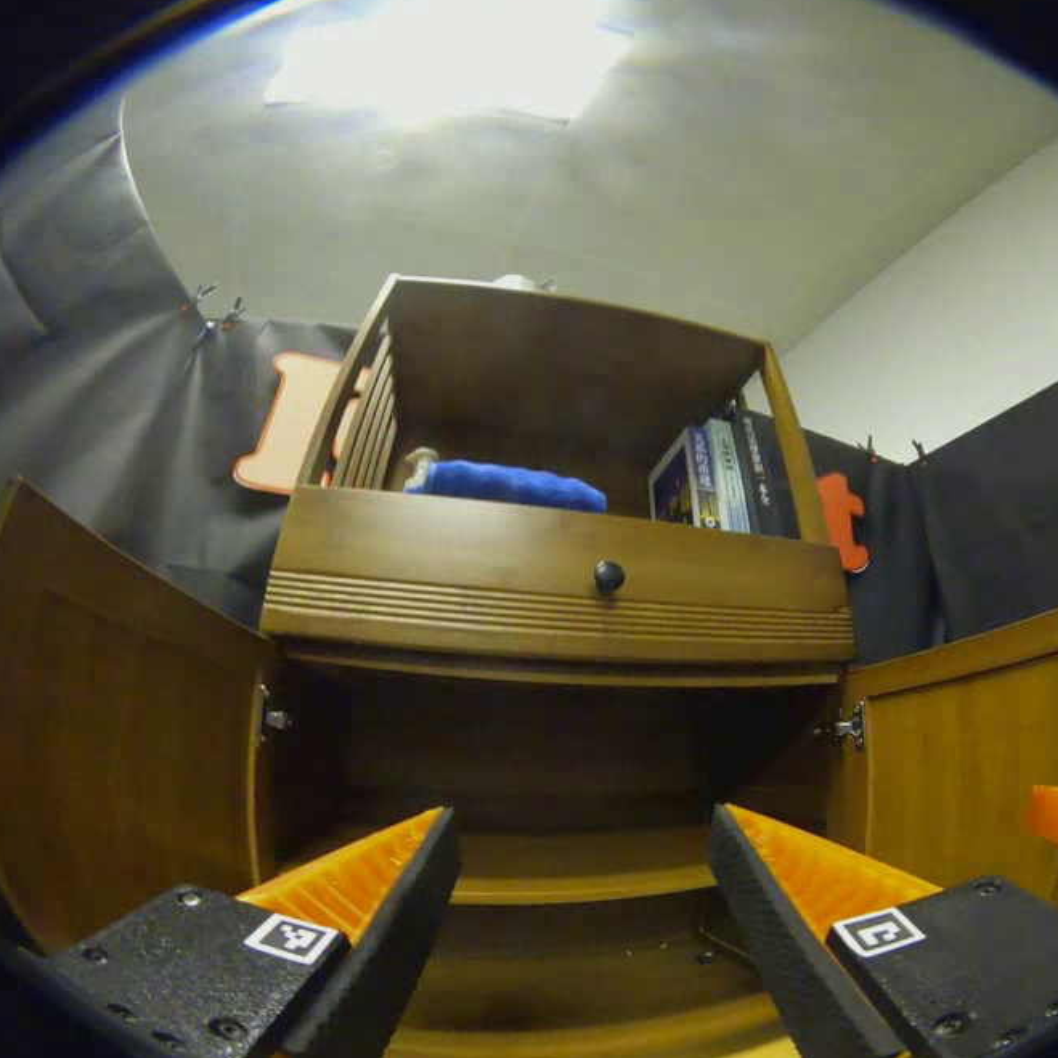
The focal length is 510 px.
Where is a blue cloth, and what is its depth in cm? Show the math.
Location: (472, 480)
Edges: (427, 475), (604, 494)
Apparent span = √((604 - 427)² + (494 - 475)²) = 178 px
Physical span ≈ 17.1 cm
Distance from the camera = focal length × physical span / apparent span = 510 × 17.1 / 178 = 49.0 cm
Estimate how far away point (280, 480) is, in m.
0.722
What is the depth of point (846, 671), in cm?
45.7
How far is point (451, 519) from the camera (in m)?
0.417
